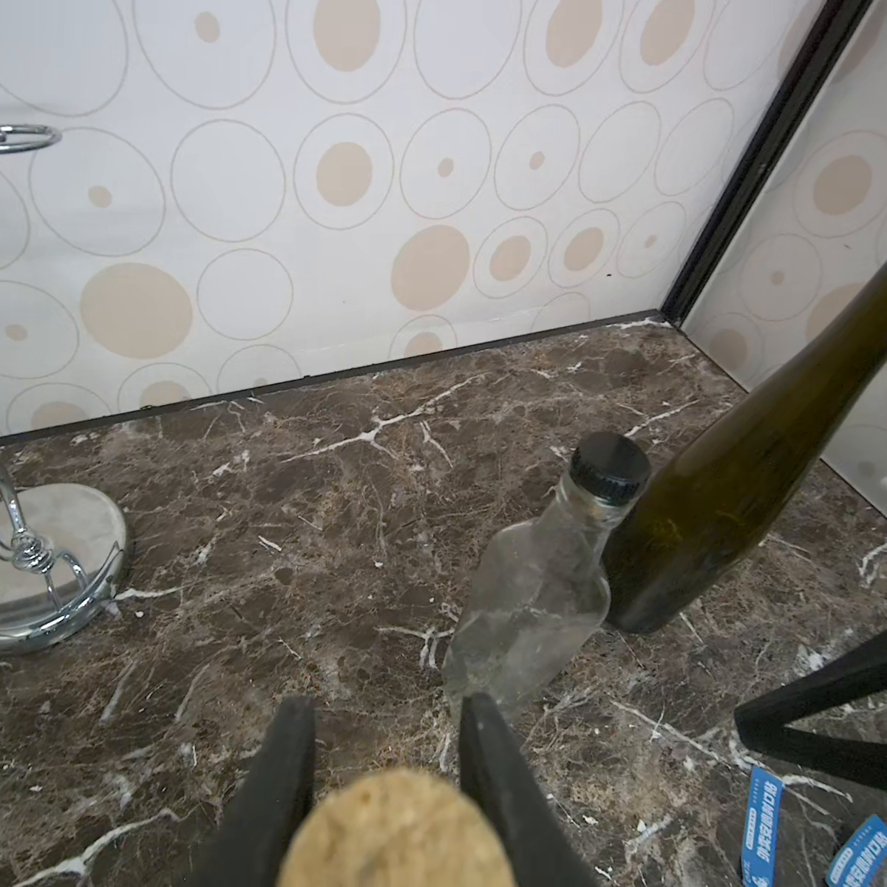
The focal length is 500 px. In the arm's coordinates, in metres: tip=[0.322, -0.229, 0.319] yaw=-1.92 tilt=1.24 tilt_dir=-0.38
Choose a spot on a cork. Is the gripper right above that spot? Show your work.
Cork: pixel (393, 828)
Going straight down, the gripper lands at: (341, 883)
Offset right in the picture ≈ 0.000 m
Offset up in the picture ≈ -0.019 m (measured parallel to the ground, though from here the point appears above the landing spot)
Picture right, in the arm's axes = (cos(yaw), sin(yaw)) = (cos(-1.92), sin(-1.92)) = (-0.342, -0.940)
Picture up, in the arm's axes = (-sin(yaw), cos(yaw)) = (0.940, -0.342)
Move = offset right · picture right + offset up · picture up = 0.000 · (-0.342, -0.940) + (-0.019) · (0.940, -0.342) = (-0.018, 0.006) m
Target = tip + move = (0.322, -0.229) + (-0.018, 0.006) = (0.304, -0.223) m
Length of the move = √((-0.018)² + 0.006²) = 0.019 m
Lined up (within 0.02 m)? 0.019 < 0.02, so yes
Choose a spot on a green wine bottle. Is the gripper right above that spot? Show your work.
Green wine bottle: pixel (755, 461)
Going straight down, the gripper lands at: (341, 883)
Offset right in the picture ≈ 0.232 m
Offset up in the picture ≈ 0.167 m
Picture right, in the arm's axes = (cos(yaw), sin(yaw)) = (cos(-1.92), sin(-1.92)) = (-0.342, -0.940)
Picture up, in the arm's axes = (-sin(yaw), cos(yaw)) = (0.940, -0.342)
Move = offset right · picture right + offset up · picture up = 0.232 · (-0.342, -0.940) + 0.167 · (0.940, -0.342) = (0.078, -0.275) m
Target = tip + move = (0.322, -0.229) + (0.078, -0.275) = (0.400, -0.504) m
Length of the move = √(0.078² + (-0.275)²) = 0.286 m
Lined up (within 0.02 m)? 0.286 ≥ 0.02, so no
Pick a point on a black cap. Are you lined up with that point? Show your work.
Black cap: pixel (611, 466)
Going straight down, the gripper lands at: (341, 883)
Offset right in the picture ≈ 0.091 m
Offset up in the picture ≈ 0.097 m
Picture right, in the arm's axes = (cos(yaw), sin(yaw)) = (cos(-1.92), sin(-1.92)) = (-0.342, -0.940)
Picture up, in the arm's axes = (-sin(yaw), cos(yaw)) = (0.940, -0.342)
Move = offset right · picture right + offset up · picture up = 0.091 · (-0.342, -0.940) + 0.097 · (0.940, -0.342) = (0.060, -0.119) m
Target = tip + move = (0.322, -0.229) + (0.060, -0.119) = (0.382, -0.348) m
Length of the move = √(0.060² + (-0.119)²) = 0.133 m
Lined up (within 0.02 m)? 0.133 ≥ 0.02, so no
